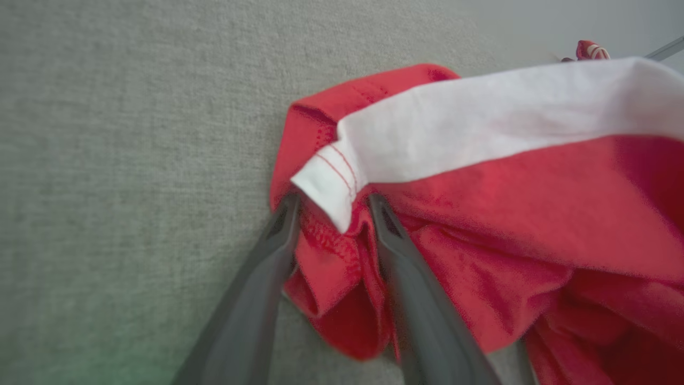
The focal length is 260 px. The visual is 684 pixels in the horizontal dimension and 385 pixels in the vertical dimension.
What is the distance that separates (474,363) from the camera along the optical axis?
53mm

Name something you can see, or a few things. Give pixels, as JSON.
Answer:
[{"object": "garment", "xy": [481, 187]}]

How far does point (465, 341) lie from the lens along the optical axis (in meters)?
0.06
